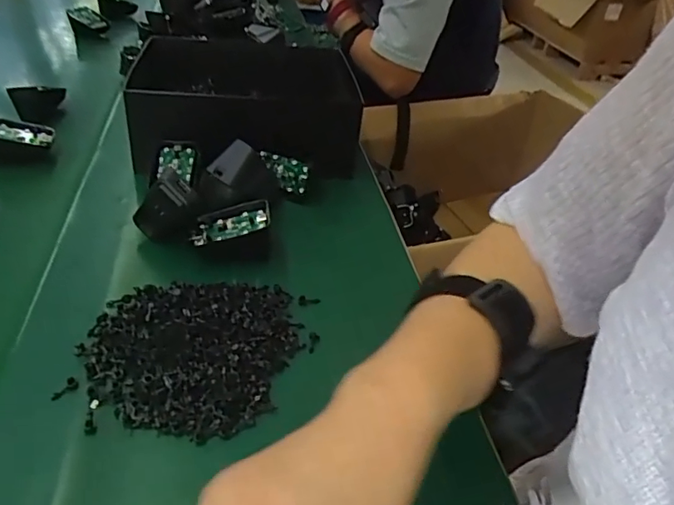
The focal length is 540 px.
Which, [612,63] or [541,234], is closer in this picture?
[541,234]

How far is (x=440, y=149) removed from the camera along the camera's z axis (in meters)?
1.049

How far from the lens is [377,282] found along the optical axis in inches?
20.56

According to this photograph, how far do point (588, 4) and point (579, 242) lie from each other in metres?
2.499

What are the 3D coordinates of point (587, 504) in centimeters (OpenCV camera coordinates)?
(8.9, 8.9, 19.3)

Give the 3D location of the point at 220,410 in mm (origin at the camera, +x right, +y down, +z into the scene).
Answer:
(-70, 95, 328)

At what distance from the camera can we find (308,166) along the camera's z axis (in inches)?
20.65

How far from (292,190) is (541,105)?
729 mm

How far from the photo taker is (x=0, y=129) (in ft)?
1.750

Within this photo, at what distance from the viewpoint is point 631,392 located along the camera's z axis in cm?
18.0

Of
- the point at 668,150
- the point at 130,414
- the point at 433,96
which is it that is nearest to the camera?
the point at 668,150

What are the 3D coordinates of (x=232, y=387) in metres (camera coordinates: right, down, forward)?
(-0.065, 0.084, 0.339)

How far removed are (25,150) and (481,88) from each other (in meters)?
0.861

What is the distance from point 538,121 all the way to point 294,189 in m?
0.754

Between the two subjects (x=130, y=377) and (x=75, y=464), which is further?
(x=130, y=377)

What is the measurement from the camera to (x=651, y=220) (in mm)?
242

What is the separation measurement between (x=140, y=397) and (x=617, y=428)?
0.262m

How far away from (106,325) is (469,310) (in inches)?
9.55

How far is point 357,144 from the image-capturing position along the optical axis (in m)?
0.574

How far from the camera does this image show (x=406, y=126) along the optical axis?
3.294 feet

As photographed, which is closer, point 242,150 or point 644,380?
point 644,380

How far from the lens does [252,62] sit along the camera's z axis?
2.108ft

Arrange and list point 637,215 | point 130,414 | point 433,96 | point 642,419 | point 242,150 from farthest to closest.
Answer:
point 433,96, point 242,150, point 130,414, point 637,215, point 642,419
